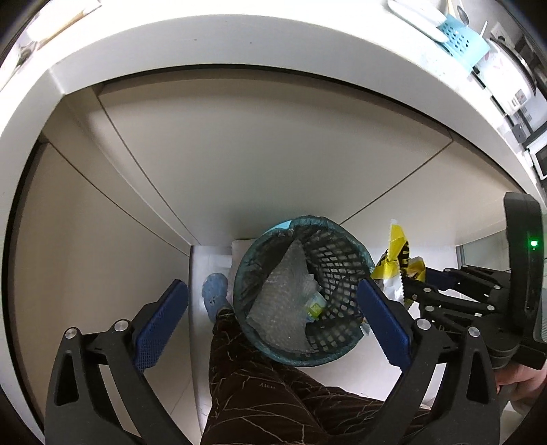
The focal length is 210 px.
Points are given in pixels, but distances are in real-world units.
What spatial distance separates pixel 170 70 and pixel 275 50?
3.02 inches

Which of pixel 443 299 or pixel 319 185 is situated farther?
pixel 319 185

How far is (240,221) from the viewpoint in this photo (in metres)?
0.473

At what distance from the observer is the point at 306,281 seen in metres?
0.529

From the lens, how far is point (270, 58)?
3.92 inches

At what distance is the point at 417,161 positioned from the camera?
225 millimetres

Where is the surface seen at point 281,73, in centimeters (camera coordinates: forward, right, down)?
(12.6, 0.7, -11.2)

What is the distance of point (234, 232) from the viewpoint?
56.2 centimetres

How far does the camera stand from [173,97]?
0.140m

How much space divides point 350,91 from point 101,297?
0.363 meters

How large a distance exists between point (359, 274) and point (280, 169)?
11.12 inches

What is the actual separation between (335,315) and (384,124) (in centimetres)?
40.9

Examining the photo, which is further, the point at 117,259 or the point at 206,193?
the point at 206,193

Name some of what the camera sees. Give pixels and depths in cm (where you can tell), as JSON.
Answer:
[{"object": "bubble wrap", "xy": [285, 305], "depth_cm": 39.8}, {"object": "small green-and-yellow scrap", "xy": [315, 305], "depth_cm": 49.8}, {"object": "mesh bin", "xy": [342, 264]}, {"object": "blue slipper", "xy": [214, 291], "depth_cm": 75.8}]

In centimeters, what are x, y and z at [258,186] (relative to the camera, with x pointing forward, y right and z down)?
(31.0, -2.0, -5.9)

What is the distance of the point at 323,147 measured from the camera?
0.219 metres

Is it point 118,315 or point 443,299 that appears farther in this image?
point 118,315

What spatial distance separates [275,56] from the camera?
9.9 centimetres
